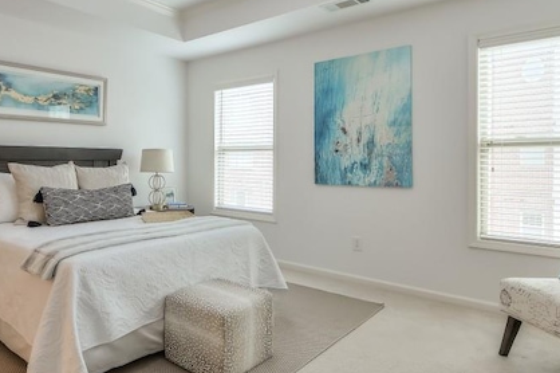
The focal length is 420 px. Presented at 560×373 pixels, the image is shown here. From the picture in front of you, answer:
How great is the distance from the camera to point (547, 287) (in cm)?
249

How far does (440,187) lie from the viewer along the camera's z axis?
11.9ft

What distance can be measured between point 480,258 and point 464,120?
42.3 inches

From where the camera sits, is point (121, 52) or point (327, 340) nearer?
point (327, 340)

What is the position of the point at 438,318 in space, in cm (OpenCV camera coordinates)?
(112, 94, 325)

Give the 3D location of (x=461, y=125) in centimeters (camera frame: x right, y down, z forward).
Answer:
(141, -49, 349)

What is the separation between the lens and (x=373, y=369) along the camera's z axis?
2.44m

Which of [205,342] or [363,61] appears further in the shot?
[363,61]

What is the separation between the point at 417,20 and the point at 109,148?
3.23 metres

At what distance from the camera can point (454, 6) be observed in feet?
11.4

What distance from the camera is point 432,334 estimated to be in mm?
2958

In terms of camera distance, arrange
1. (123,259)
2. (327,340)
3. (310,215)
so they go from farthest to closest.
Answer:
(310,215)
(327,340)
(123,259)

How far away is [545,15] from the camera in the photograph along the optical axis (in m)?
3.13

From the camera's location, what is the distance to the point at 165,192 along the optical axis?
16.2 feet

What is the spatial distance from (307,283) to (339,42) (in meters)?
2.30

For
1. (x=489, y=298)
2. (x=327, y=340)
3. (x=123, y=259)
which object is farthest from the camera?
(x=489, y=298)

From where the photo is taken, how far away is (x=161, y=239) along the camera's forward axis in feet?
8.25

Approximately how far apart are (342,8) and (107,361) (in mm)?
3125

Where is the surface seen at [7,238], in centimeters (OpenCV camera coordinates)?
(-169, 32, 243)

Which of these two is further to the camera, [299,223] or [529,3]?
[299,223]

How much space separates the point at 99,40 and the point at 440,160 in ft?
11.4

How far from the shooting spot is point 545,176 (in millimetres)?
3241

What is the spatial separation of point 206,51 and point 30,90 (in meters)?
1.96
